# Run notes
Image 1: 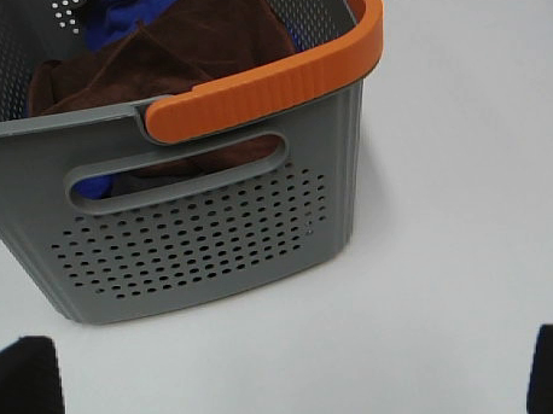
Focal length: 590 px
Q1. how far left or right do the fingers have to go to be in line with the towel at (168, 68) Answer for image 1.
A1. Roughly 9.9 cm left.

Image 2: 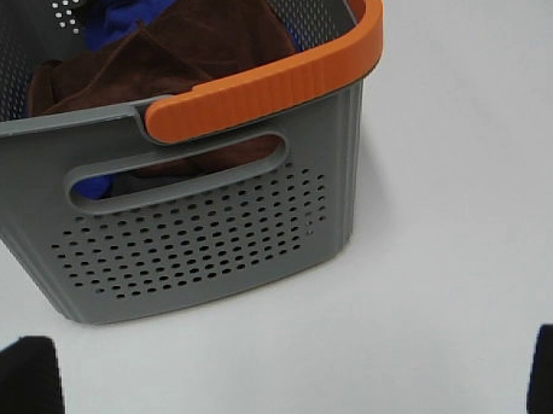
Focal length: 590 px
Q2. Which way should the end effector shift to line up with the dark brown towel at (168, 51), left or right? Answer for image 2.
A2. Left, that's it.

